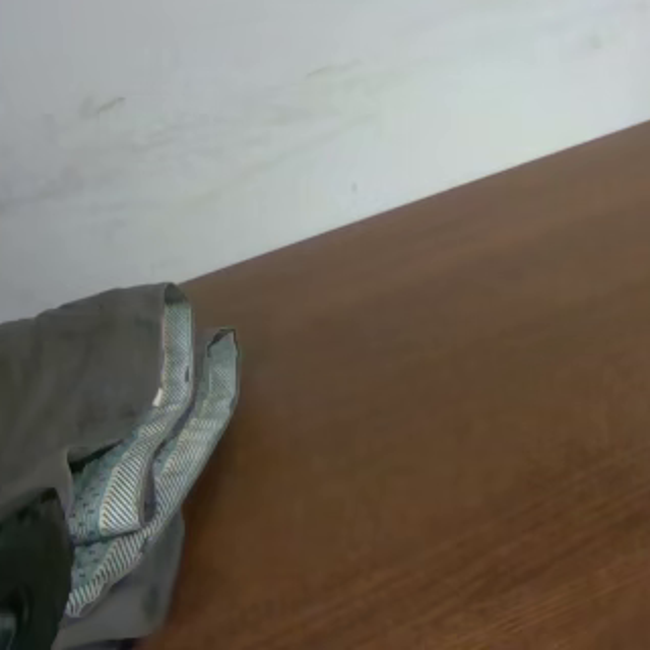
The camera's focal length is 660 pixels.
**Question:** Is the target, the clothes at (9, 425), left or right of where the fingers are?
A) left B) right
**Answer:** A

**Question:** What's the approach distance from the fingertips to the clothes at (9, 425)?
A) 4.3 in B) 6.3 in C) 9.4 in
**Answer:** C

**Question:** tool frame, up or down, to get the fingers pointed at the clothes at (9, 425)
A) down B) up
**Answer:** A

